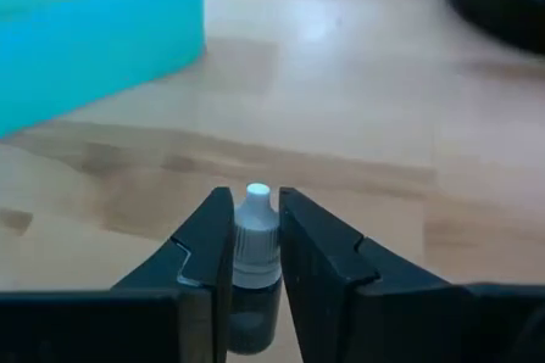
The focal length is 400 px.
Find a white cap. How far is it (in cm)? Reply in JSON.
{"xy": [257, 223], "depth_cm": 10.2}
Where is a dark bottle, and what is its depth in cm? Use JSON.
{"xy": [257, 252], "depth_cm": 10.2}
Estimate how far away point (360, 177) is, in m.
0.180
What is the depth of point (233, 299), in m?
0.105
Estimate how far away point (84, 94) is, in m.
0.221
